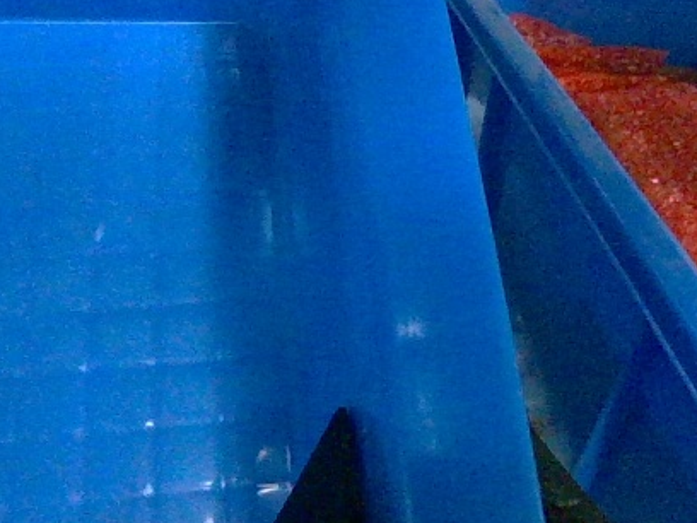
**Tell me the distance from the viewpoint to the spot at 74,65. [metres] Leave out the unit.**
0.275

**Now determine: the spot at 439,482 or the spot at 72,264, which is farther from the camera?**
spot at 72,264

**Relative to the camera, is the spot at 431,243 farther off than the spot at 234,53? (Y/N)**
N

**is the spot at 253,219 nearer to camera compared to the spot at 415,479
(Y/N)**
N

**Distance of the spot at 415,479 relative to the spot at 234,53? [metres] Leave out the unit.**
0.256

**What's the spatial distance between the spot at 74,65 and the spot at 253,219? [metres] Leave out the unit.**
0.097

